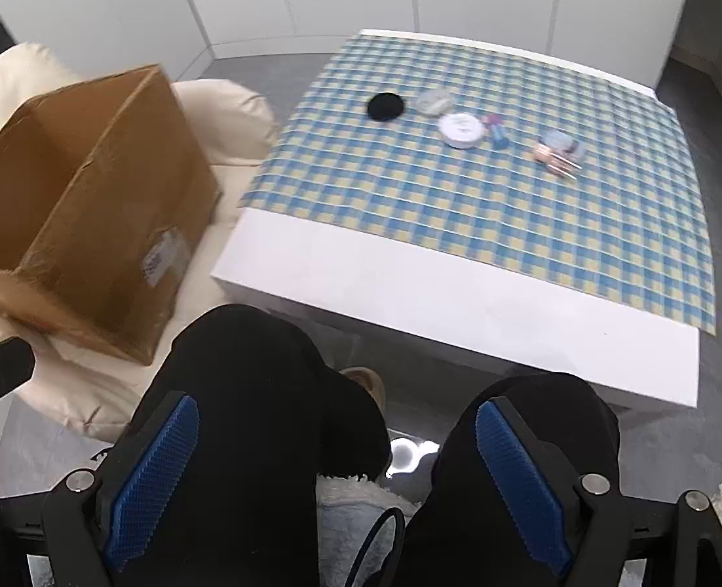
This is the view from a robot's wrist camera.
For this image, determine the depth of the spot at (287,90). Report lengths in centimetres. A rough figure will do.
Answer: About 129 cm
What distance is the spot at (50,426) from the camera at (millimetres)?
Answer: About 821 mm
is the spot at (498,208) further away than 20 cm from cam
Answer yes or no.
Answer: Yes
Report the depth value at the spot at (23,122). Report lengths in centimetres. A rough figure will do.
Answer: About 40 cm
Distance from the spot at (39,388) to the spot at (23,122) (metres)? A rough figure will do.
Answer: About 0.41 m
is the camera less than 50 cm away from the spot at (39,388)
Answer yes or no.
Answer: Yes
